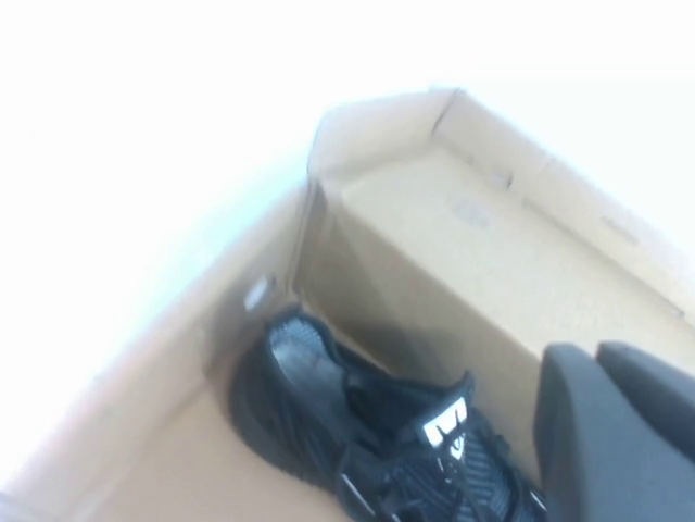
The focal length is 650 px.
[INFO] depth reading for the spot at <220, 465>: 37.4 cm
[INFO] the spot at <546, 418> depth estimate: 11.7 cm
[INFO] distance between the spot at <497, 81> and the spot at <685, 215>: 17.2 cm
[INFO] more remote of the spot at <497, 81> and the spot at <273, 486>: the spot at <497, 81>
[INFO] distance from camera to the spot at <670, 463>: 7.7 cm
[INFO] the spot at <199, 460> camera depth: 37.3 cm
